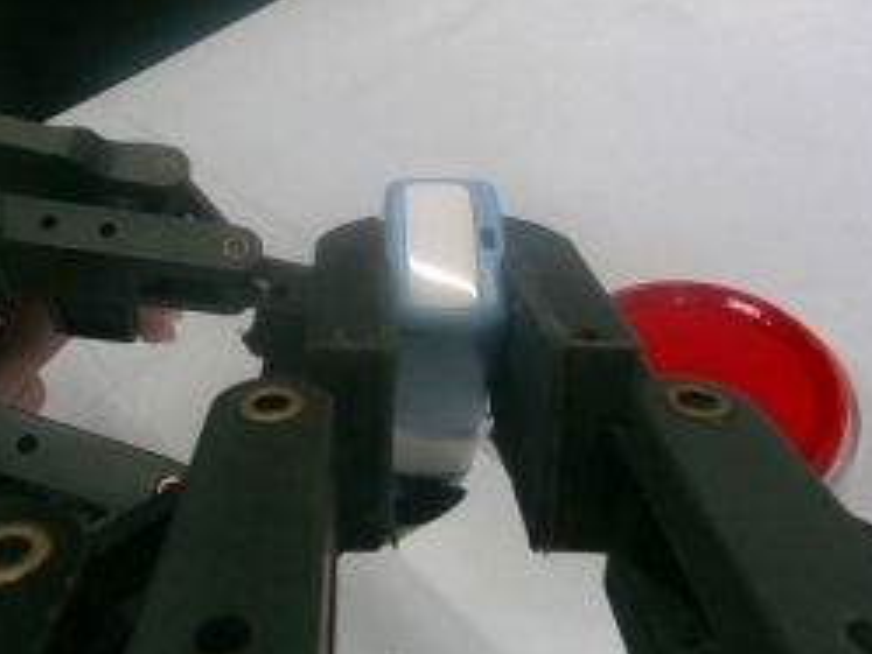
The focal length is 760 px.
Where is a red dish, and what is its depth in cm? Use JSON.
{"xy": [712, 333], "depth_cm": 21.3}
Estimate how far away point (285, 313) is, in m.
0.146
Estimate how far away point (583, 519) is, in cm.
7.6
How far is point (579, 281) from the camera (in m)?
0.085
